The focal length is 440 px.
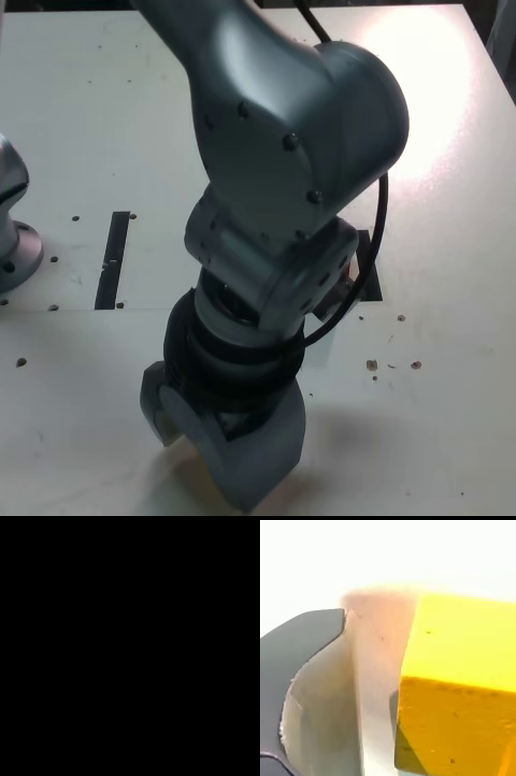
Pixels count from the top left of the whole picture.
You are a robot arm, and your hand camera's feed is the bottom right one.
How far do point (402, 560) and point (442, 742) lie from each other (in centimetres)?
5.6

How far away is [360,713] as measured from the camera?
0.18 metres

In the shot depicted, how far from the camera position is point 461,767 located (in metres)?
0.12

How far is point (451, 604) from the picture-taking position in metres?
0.13

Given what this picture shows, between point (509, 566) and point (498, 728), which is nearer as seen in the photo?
point (498, 728)

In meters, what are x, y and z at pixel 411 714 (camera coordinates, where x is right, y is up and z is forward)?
(0.006, -0.017, 0.112)

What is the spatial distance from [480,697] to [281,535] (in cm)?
8.0

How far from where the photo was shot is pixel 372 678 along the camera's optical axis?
16.6cm

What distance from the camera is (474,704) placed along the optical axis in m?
0.10

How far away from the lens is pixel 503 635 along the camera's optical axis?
0.12m

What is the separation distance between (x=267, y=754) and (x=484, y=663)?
0.192ft

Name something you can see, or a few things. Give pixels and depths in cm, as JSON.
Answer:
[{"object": "yellow cube", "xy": [480, 687], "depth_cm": 10.3}]

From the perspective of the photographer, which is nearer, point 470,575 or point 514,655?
point 514,655

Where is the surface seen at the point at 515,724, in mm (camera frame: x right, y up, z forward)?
(30, -18, 106)

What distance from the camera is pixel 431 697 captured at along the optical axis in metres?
0.11

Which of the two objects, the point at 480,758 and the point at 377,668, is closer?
the point at 480,758

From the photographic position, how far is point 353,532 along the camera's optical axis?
0.435 feet
